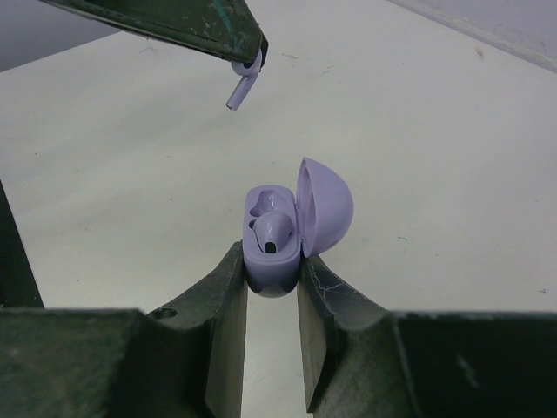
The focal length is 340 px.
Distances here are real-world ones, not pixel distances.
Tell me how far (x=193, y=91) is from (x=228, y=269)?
43.9 cm

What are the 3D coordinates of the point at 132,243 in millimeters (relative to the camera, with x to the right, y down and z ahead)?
(-146, 33, 339)

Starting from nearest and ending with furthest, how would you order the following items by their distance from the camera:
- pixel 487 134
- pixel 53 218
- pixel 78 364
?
1. pixel 78 364
2. pixel 53 218
3. pixel 487 134

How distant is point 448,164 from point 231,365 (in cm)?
37.9

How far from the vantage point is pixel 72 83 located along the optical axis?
51.1 cm

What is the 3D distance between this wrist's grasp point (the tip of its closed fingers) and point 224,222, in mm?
208

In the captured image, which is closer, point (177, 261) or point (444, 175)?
point (177, 261)

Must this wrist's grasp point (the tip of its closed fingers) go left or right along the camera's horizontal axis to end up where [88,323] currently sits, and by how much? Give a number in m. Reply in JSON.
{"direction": "left", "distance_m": 0.017}

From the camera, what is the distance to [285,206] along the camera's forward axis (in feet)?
0.44

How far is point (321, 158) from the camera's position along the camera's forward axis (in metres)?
0.40

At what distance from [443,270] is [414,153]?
0.499 feet

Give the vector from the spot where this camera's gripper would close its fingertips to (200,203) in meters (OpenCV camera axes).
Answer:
(-0.082, -0.024, 0.216)

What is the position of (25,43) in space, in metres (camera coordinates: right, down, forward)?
(-0.432, -0.285, 0.575)

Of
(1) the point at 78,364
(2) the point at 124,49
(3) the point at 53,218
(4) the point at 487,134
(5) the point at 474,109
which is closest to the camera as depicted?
(1) the point at 78,364

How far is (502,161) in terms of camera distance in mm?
388

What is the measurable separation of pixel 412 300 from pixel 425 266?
1.53 inches

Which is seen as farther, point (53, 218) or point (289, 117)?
point (289, 117)

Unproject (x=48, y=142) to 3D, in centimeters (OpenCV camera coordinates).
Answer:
(-29.7, -8.7, 43.4)

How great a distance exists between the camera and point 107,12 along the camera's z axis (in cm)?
12.8

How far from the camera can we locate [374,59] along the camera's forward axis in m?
0.52

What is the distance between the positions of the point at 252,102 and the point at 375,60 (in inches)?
8.25

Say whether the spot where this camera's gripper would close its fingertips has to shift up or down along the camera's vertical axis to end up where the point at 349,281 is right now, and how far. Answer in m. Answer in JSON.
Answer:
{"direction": "down", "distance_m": 0.048}

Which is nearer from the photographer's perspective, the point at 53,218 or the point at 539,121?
the point at 53,218

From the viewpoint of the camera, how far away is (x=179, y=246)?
1.101 feet

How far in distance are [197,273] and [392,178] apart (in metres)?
0.23

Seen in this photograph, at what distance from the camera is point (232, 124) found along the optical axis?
17.40 inches

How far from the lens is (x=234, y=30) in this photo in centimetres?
13.3
